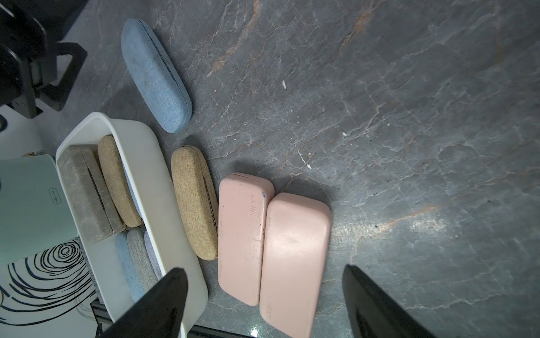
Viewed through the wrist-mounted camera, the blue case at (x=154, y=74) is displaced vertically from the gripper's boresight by 80 millimeters up.
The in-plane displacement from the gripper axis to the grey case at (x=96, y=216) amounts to 297 millimeters to the left and 129 millimeters down.
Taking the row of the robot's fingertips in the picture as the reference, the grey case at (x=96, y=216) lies above it.
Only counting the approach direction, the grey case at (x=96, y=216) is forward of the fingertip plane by 195 millimeters.
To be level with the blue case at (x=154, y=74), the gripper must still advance 213 millimeters.
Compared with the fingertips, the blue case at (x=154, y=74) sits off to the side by 149 millimeters to the left.
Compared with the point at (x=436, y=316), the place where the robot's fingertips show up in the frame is higher.
